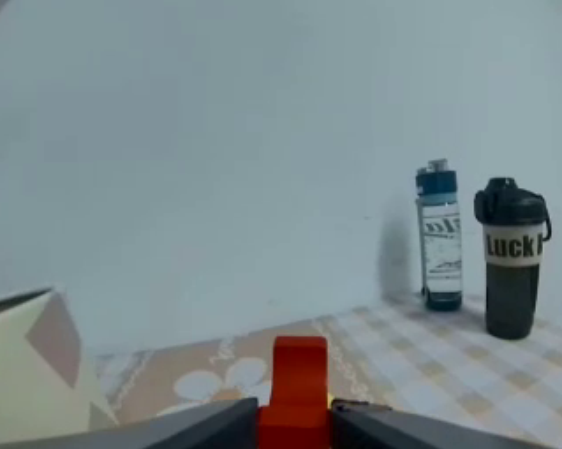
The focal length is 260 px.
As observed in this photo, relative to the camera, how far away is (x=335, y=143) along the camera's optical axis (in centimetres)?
51.8

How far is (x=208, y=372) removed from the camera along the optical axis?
34.8 centimetres

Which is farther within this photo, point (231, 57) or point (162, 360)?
point (231, 57)

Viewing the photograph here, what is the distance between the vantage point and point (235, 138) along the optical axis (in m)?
0.49

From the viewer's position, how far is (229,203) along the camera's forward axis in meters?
0.49

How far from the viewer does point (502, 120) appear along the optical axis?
593mm

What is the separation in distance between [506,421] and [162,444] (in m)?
0.28

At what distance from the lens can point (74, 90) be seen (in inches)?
17.43

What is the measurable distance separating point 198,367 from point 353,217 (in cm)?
39.6

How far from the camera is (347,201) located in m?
0.52

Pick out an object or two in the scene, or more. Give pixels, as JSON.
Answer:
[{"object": "red toy block", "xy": [296, 398]}]

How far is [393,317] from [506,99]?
71.9cm

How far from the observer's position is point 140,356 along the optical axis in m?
0.43

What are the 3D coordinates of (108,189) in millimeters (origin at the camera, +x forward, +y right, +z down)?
(454, -320, -73)

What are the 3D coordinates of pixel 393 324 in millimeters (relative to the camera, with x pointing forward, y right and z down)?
(402, 191, 166)

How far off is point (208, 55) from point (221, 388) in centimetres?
57.8

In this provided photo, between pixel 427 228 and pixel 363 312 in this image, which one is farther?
pixel 363 312

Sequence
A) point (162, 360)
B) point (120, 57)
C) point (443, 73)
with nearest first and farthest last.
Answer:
point (162, 360) → point (120, 57) → point (443, 73)
